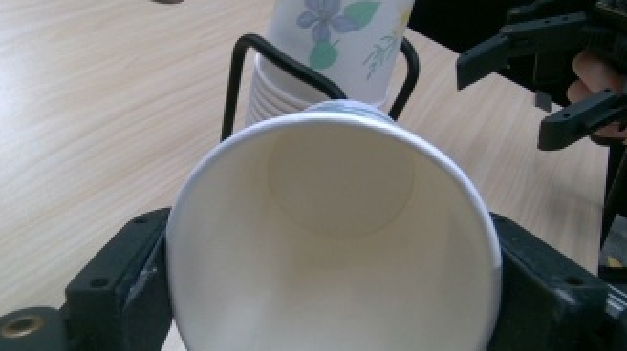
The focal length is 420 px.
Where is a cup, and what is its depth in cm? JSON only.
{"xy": [333, 250], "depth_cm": 12.6}
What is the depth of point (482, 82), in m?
0.518
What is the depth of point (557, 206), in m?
0.380
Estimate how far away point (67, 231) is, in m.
0.246
